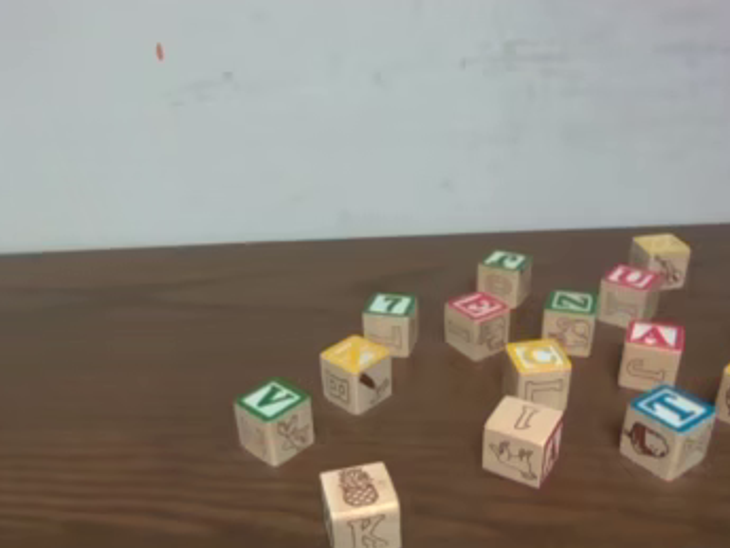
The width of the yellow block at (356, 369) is 0.04 m.
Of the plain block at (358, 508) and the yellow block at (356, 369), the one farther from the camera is the yellow block.
